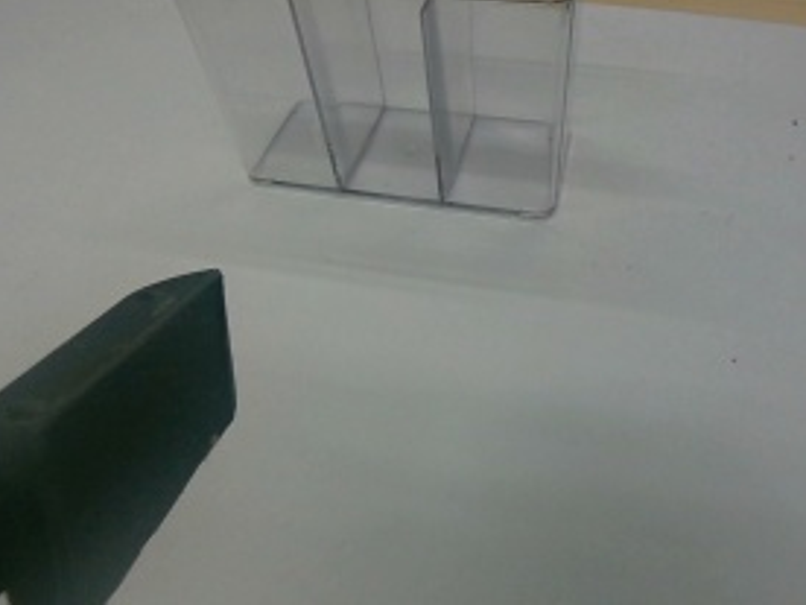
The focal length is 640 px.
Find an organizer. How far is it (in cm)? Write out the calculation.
Pixel: (381, 39)
Opposite edges: (202, 59), (570, 59)
Size in pixels = 570 - 202 = 368 px
Actual size: about 12.6 cm
Distance from the camera = focal length * actual size / size in pixels = 640 * 12.6 / 368 = 21.9 cm
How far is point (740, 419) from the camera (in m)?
0.185
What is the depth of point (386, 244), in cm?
23.7
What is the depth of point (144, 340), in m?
0.069
